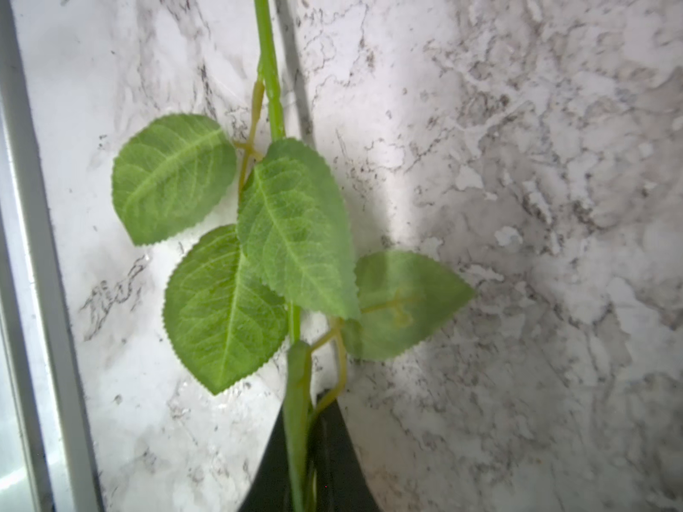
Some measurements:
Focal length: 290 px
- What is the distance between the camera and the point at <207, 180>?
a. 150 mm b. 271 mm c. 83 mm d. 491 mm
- c
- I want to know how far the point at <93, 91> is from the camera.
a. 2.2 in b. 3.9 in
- b
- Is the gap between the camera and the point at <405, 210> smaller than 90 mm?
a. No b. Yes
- a
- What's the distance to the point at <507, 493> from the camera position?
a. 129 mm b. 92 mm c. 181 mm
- a
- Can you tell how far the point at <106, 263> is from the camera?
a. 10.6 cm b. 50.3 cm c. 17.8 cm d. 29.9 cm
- a
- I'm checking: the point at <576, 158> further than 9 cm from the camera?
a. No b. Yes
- b
